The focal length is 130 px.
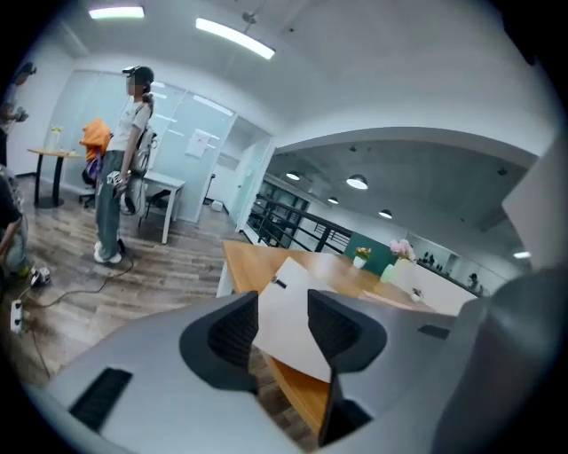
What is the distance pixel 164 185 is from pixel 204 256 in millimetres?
992

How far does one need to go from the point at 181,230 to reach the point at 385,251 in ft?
8.766

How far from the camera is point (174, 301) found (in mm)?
796

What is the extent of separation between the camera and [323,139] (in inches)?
71.11

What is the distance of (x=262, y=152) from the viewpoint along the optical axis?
9.486ft

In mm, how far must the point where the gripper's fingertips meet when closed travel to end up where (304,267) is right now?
486

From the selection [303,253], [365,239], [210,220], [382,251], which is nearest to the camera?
[303,253]

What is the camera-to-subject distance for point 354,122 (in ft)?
4.357

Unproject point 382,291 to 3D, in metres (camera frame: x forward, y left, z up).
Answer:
(0.574, -0.526, -0.346)

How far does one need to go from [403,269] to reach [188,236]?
2.593 metres

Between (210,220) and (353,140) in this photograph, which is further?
(210,220)

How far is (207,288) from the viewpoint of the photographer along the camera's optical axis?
1.114 metres

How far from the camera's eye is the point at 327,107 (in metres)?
1.800

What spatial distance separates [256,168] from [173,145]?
176.5 cm

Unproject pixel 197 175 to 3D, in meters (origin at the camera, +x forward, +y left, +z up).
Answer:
(2.227, 1.653, 0.983)

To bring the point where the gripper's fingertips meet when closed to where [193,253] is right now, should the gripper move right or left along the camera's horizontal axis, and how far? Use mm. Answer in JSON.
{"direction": "left", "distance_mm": 1183}

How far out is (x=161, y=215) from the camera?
200.7 cm

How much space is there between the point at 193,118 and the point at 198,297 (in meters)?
2.903

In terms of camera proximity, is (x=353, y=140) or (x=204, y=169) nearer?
(x=353, y=140)

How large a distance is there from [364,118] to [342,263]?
5.646ft

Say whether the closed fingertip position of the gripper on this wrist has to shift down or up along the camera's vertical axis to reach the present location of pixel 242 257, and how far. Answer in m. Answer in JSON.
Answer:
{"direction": "down", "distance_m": 0.057}

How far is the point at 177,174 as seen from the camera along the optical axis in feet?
6.599

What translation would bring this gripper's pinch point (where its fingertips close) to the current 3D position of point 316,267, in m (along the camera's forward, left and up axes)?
(0.503, -0.148, -0.143)

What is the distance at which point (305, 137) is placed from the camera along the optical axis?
207.3 centimetres

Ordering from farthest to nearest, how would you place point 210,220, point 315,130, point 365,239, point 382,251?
1. point 210,220
2. point 315,130
3. point 365,239
4. point 382,251

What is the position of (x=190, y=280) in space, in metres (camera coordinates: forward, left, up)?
(1.098, 0.906, -0.531)

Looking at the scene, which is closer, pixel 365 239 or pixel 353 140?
pixel 365 239
